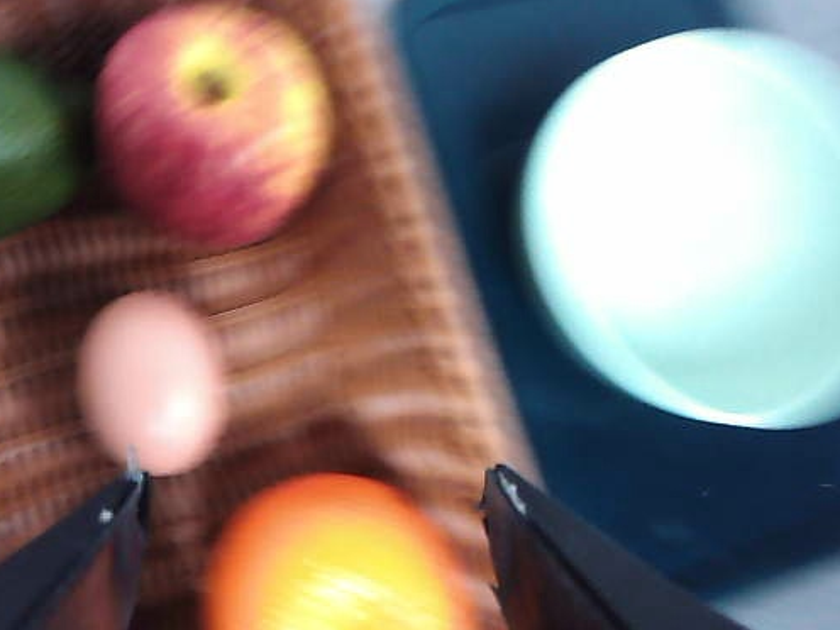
Question: Looking at the egg near (151, 366), how wide is it?
Answer: 4.6 cm

Question: the red apple near (214, 121) how wide
Answer: 7.0 cm

Question: From this vantage point, how far off is the red apple near (214, 121)?
Answer: 21.9 cm

